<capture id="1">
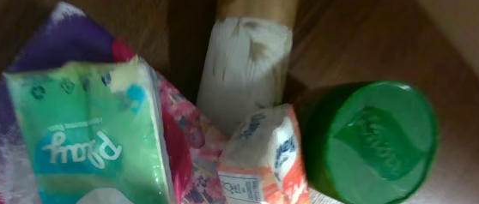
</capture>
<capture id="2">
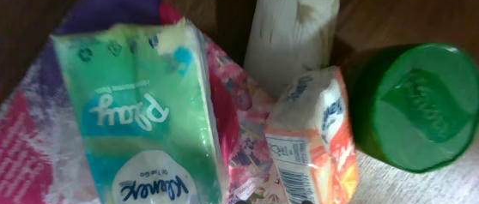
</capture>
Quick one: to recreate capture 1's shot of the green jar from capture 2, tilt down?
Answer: no
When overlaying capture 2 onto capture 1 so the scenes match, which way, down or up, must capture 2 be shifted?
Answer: down
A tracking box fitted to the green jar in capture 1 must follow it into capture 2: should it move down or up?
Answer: up
